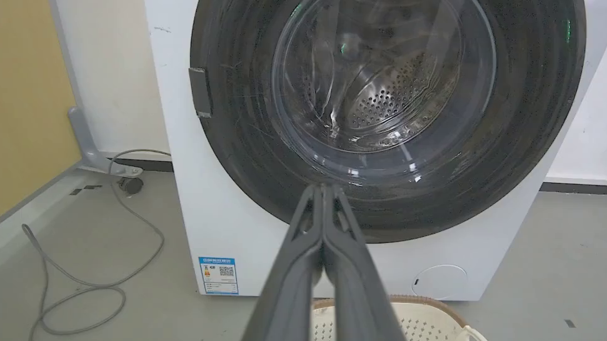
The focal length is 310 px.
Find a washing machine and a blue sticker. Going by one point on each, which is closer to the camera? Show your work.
Washing machine: at (381, 75), depth ≈ 45.7 cm
Blue sticker: at (220, 275), depth ≈ 60.6 cm
Compare the depths: 45.7 < 60.6
Answer: washing machine
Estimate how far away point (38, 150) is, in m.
0.803
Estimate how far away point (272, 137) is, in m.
0.447
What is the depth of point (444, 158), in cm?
48.3
